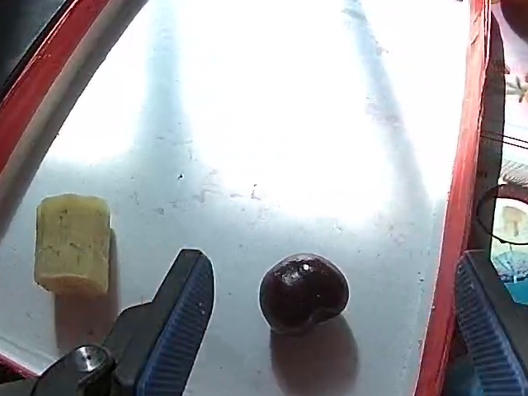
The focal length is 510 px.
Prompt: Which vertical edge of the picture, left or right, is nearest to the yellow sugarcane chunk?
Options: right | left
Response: left

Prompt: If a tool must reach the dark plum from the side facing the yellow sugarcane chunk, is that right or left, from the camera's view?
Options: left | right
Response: left

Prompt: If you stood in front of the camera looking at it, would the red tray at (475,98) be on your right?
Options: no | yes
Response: no

